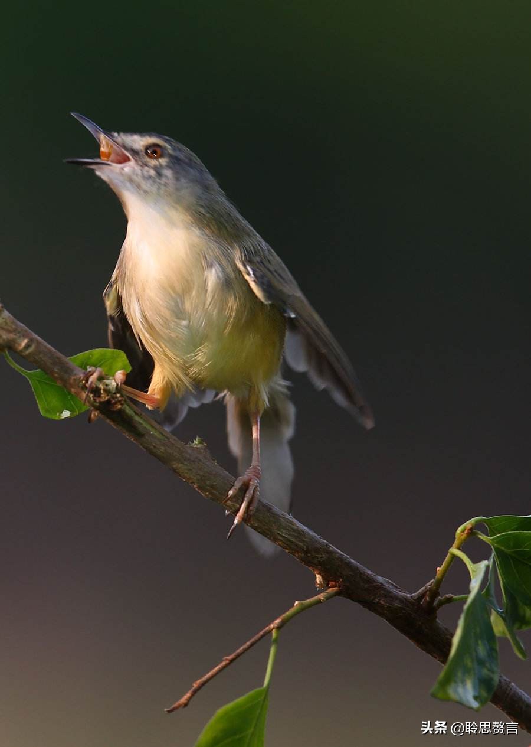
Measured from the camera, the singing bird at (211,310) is 28 cm away.
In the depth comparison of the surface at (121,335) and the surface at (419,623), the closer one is the surface at (419,623).
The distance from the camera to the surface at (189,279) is 28 cm.
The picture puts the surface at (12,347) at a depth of 21 cm.
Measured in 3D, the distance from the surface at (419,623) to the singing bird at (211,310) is 9 cm.
